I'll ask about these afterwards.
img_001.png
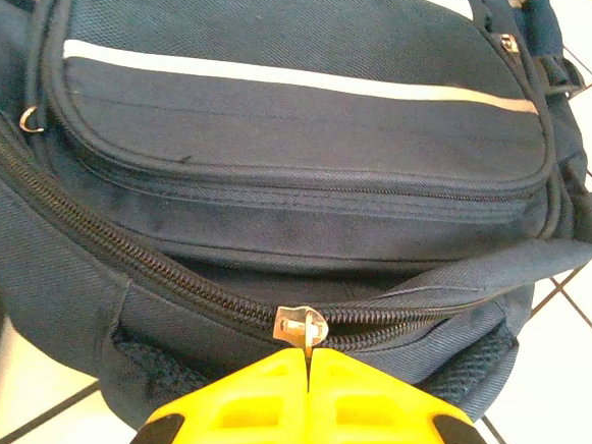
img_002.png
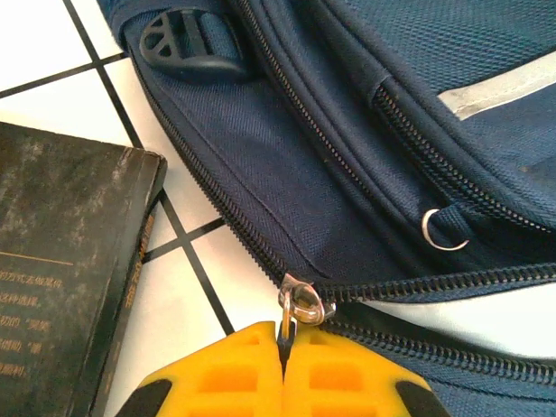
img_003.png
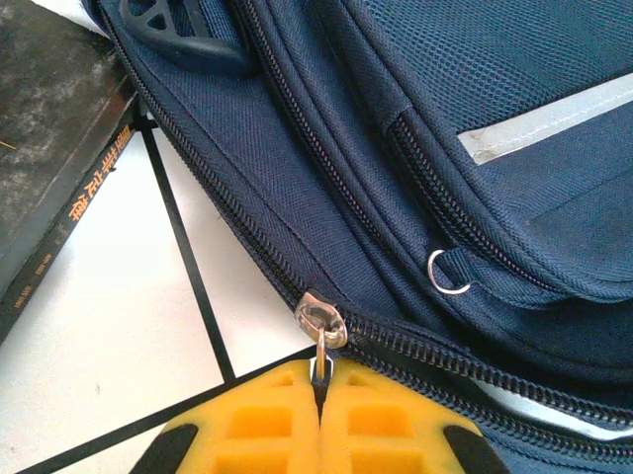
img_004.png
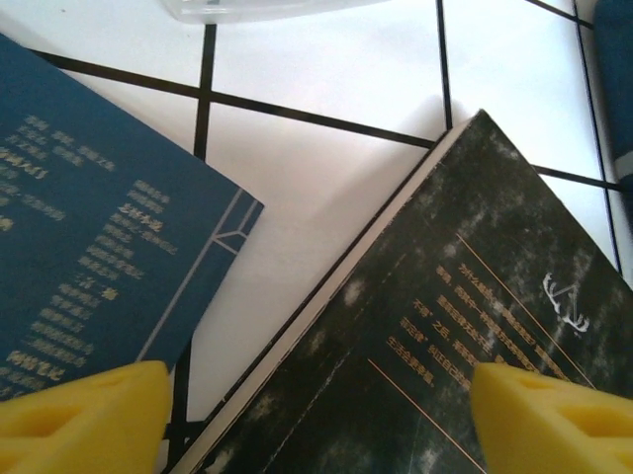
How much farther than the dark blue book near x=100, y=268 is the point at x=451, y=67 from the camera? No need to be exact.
0.08 m
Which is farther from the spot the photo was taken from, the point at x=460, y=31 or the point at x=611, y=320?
the point at x=460, y=31
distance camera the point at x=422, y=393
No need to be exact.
0.11 m
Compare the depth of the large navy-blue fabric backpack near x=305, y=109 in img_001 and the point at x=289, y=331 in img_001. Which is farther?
the large navy-blue fabric backpack near x=305, y=109 in img_001
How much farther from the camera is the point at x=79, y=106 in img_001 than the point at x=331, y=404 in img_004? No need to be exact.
0.05 m
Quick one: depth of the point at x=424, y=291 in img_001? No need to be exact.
0.14 m
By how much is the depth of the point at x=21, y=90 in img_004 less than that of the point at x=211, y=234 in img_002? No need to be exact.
0.06 m
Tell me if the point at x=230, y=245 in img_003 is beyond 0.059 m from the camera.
yes
